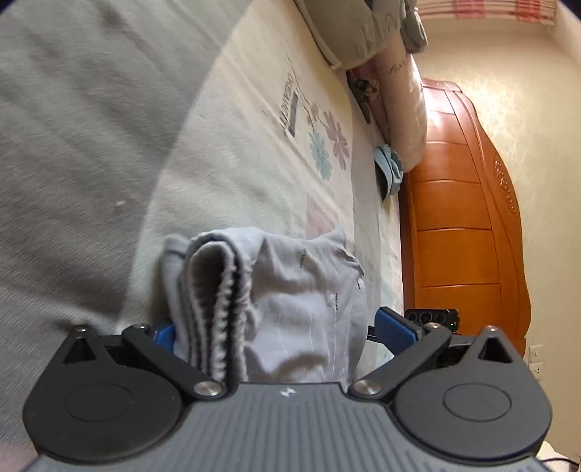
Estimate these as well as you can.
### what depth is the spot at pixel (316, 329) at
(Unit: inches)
About 9.1 inches from the camera.

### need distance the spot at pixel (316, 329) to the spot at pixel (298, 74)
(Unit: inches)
Looks like 12.6 inches.

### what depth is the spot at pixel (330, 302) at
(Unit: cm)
Approximately 28.3 centimeters.

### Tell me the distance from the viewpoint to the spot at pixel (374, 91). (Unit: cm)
The camera is 64.2 centimeters from the spot at pixel (374, 91).

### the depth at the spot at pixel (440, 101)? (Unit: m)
Somewhere near 1.330 meters.

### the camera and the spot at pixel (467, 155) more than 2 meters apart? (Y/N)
N.

